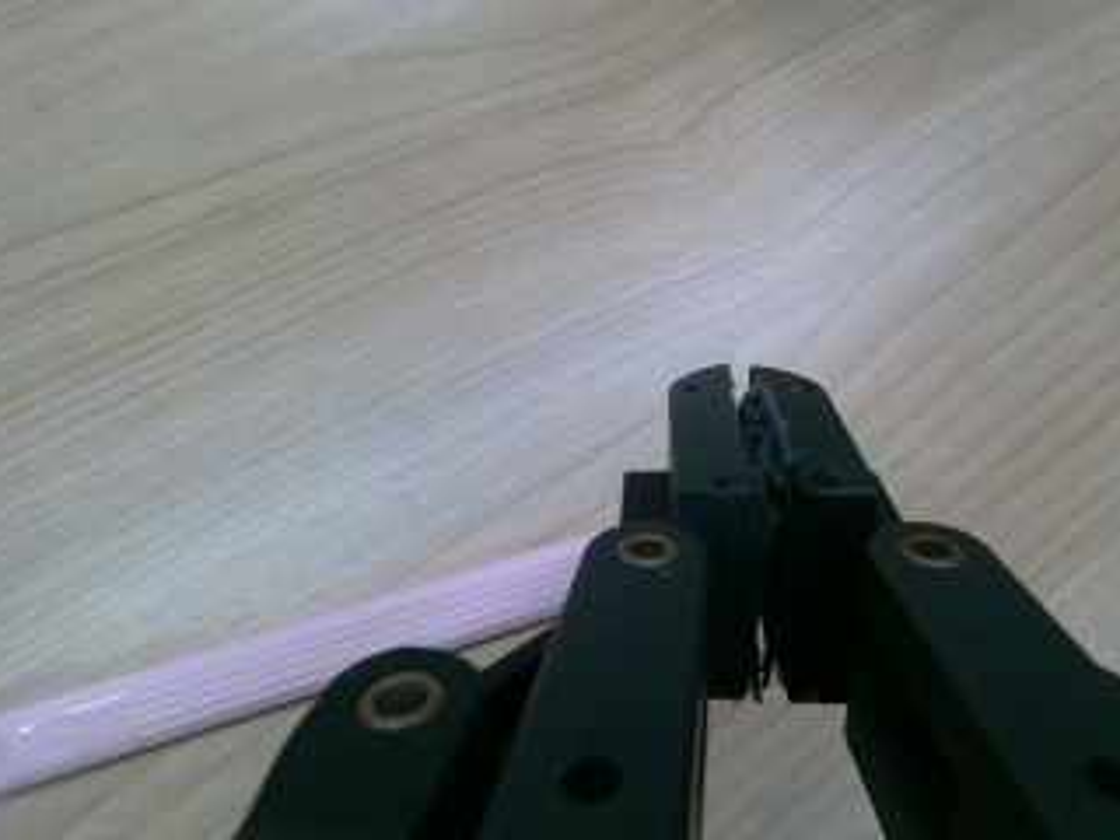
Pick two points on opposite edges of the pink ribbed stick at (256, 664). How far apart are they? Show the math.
Physical size ≈ 1.1 cm
Edge pixels: (249, 640), (268, 703)
Size in pixels = √((268 − 249)² + (703 − 640)²) = 66 px
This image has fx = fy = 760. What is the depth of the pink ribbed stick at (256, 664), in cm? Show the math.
Distance from the camera = focal length × physical size ÷ size in pixels = 760 × 1.1 ÷ 66 = 12.7 cm
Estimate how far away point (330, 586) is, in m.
0.134
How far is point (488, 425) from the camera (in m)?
0.145
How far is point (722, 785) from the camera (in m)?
0.135
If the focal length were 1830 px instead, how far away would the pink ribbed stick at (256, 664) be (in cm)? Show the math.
Distance from the camera = focal length × physical size ÷ size in pixels = 1830 × 1.1 ÷ 66 = 30.5 cm
